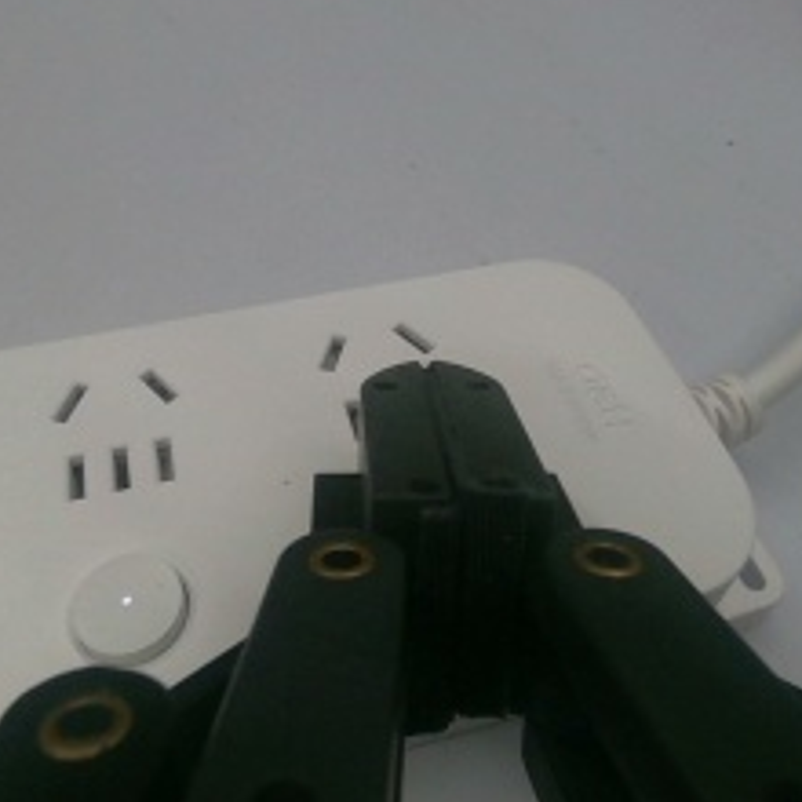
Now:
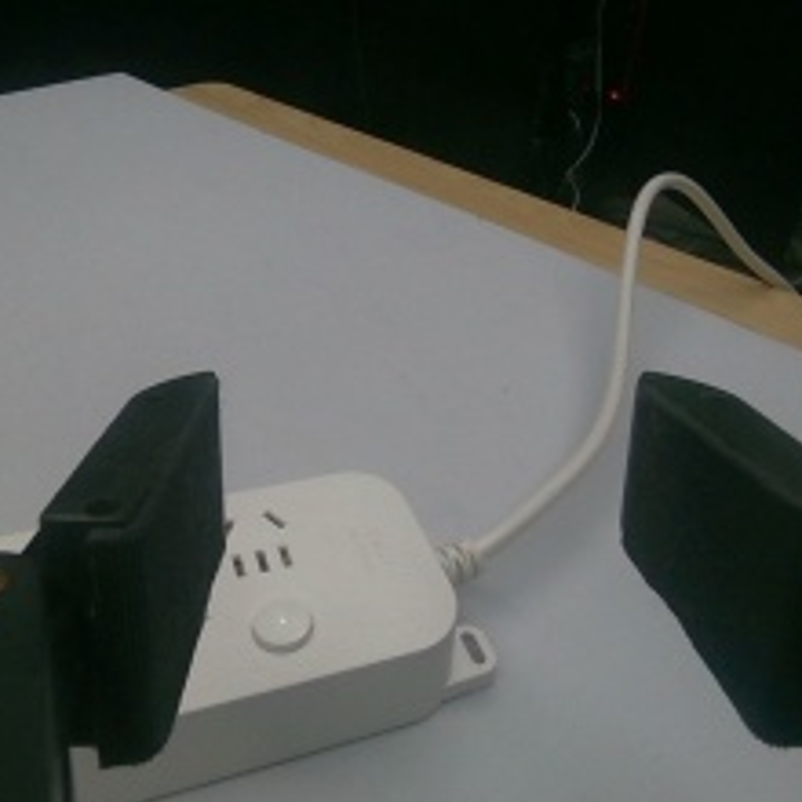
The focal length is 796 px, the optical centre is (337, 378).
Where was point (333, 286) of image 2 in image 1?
out of view
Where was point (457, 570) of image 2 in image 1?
[720, 427]
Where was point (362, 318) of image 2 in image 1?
[507, 43]
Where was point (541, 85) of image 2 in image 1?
out of view
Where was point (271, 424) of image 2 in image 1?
[384, 190]
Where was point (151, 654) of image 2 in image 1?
on the gripper
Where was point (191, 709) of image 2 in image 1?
hidden
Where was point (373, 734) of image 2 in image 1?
hidden
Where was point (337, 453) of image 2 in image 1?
[485, 234]
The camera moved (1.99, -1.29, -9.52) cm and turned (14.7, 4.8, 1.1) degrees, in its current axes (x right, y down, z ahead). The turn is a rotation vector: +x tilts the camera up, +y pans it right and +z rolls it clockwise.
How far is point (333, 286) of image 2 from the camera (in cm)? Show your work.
Same point in image 1: out of view, so can't triangulate
Estimated depth ~ 40.7 cm
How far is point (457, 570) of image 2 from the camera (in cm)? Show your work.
Same point in image 1: (720, 427)
Lens distortion: small
Corrected for the turn = (720, 427) rotated by (-14.7, -4.8, -1.1) degrees = (660, 627)
Shift in x = 660 - 457 = 203 px
Pixels from centre = 660 - 337 = 323 px
Depth = (focal length * move right - pixels from centre * move ahead) / shift = (796 * 1.99 - 323 * (-9.52)) / 203 = (1584.04 - (-3074.96)) / 203 = 4659 / 203 = 23.0 cm
